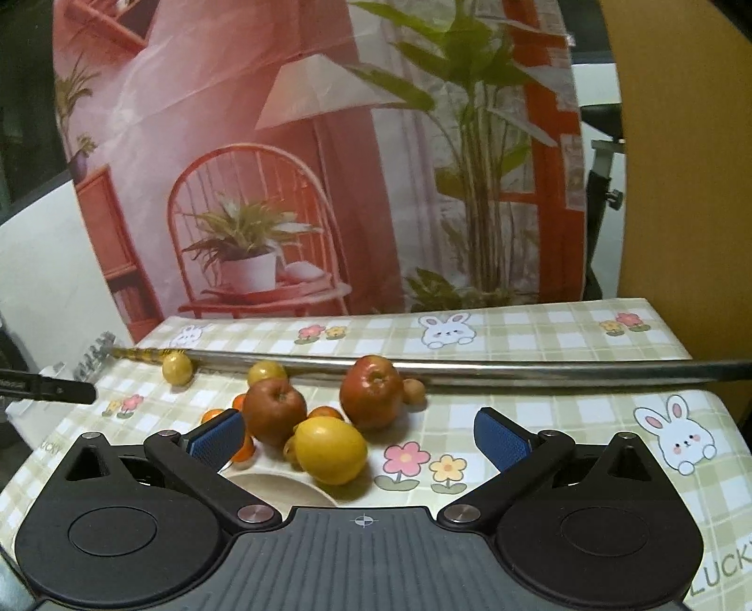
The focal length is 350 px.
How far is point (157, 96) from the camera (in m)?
0.581
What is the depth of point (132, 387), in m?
0.511
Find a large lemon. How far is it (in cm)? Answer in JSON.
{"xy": [330, 448], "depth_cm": 27.8}
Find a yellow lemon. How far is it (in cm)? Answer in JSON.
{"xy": [176, 365], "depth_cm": 46.8}
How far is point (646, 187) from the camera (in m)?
0.367
